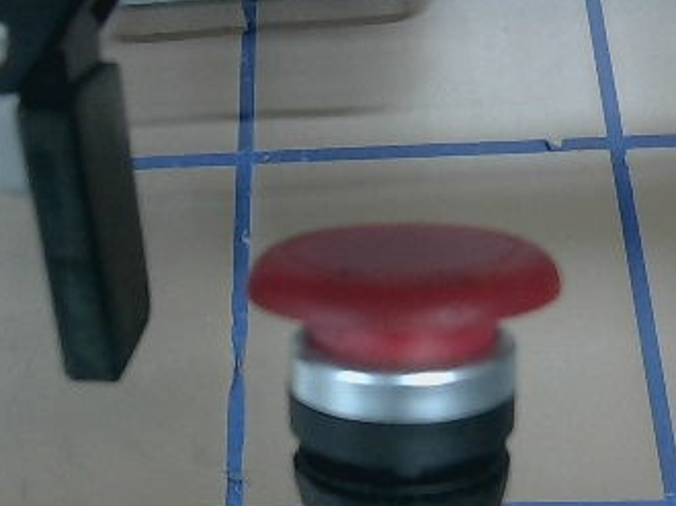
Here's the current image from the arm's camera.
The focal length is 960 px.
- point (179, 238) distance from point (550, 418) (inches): 9.9
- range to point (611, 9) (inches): 26.2
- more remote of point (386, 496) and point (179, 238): point (179, 238)
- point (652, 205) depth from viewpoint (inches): 23.4
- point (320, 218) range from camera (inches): 23.8
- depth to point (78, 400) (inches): 21.8
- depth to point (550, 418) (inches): 21.0
